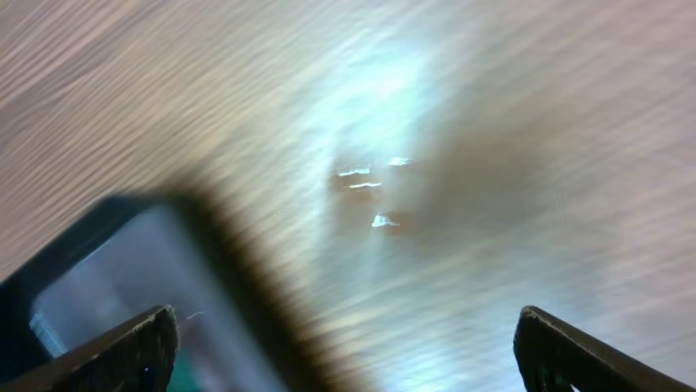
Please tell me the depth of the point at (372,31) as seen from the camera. Maybe 17.5 centimetres.
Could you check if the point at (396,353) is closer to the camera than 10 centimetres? nope
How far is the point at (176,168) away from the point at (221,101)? The distance is about 5.0 centimetres.
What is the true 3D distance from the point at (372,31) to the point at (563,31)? They're about 8.7 centimetres apart.
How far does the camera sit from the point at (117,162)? Estimated at 22.0 centimetres.
